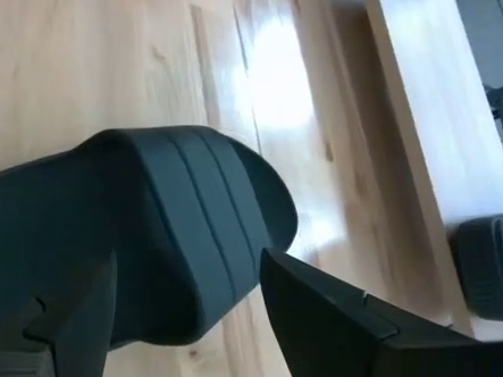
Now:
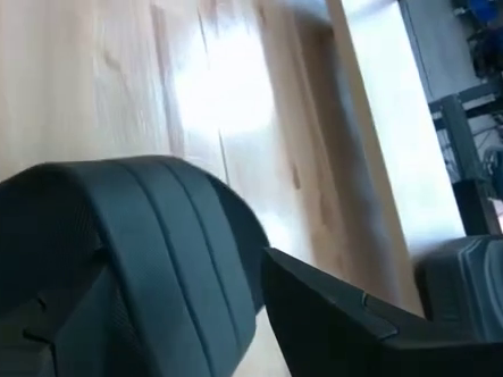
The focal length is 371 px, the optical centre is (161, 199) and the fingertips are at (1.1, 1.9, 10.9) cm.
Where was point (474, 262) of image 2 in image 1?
out of view
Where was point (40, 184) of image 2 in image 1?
[103, 149]
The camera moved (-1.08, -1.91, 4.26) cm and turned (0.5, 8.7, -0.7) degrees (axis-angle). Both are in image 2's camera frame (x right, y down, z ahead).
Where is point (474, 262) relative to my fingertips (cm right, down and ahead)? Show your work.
Match in image 1: out of view, so can't triangulate
Depth ~ 25.9 cm
Right of the camera ~ 22.2 cm
Down from the camera ~ 4.5 cm
From the fingertips = (right, down, depth) - fingertips = (22.2, 4.5, 25.9) - (1.1, 1.9, 10.9) = (21.1, 2.6, 15.0) cm
Would closing now pinch that exact spot? no
